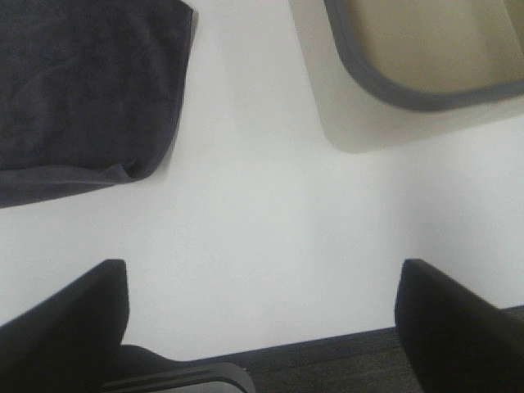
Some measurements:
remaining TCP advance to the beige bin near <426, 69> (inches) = 13
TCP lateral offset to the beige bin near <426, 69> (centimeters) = right 17
